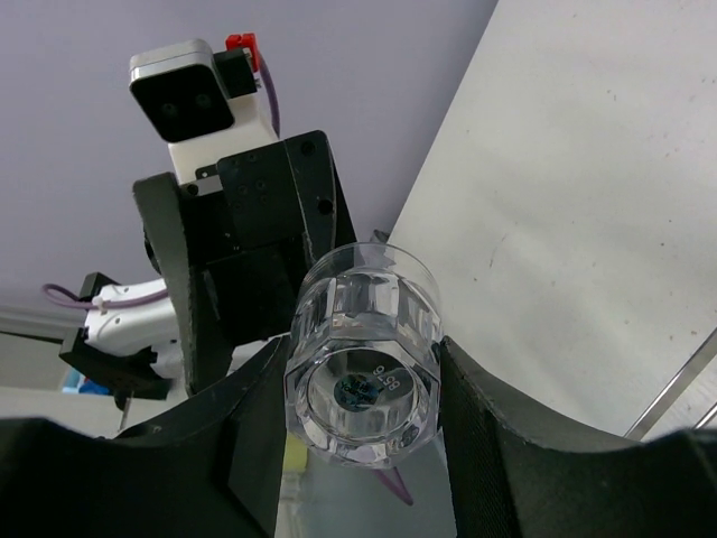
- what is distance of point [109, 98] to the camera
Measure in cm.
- 59.7 cm
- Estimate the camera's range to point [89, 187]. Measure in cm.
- 65.4 cm
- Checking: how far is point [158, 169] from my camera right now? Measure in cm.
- 66.6 cm
